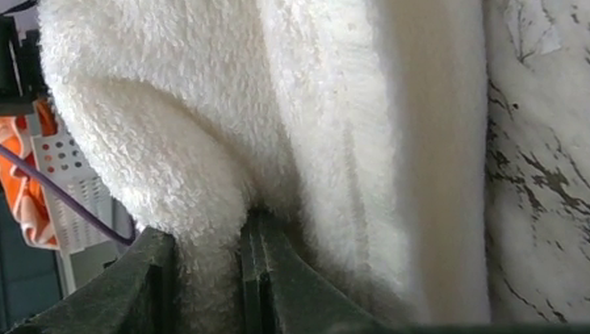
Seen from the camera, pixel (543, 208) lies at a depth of 8.8 centimetres.
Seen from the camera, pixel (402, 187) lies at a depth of 9.3 centimetres.
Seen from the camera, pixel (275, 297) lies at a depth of 8.7 centimetres.
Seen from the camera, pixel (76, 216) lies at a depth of 74.8 centimetres.
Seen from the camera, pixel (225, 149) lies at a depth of 12.1 centimetres.
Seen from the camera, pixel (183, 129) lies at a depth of 11.8 centimetres.
